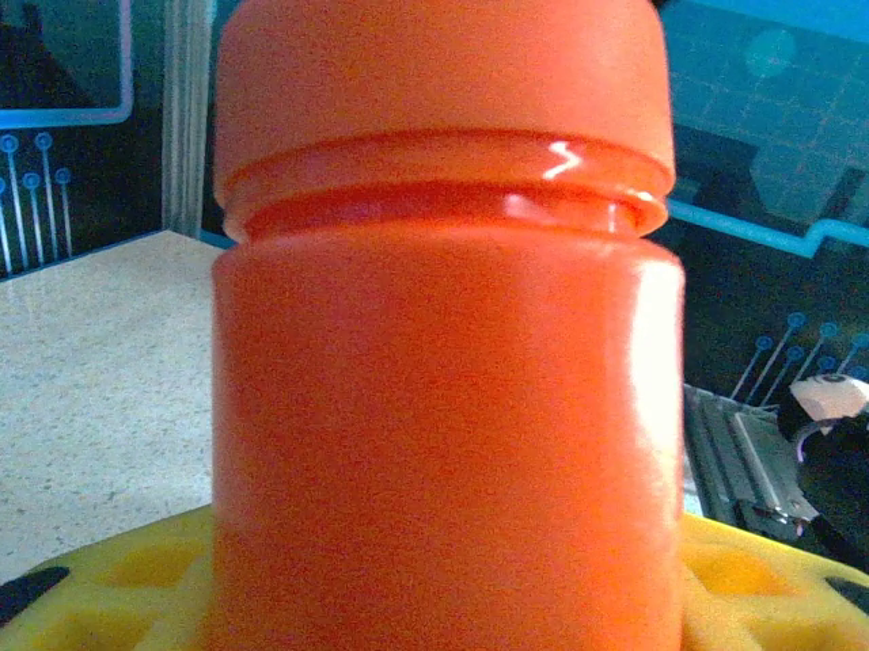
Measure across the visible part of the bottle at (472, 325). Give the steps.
Actual size ≈ 5.0 cm
Endpoints: (213, 324), (682, 326)
Size in pixels = √((682 − 213)² + (326 − 324)²) = 469 px
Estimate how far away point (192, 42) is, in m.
0.654
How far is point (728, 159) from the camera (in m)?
0.570
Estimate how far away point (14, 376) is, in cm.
41.2
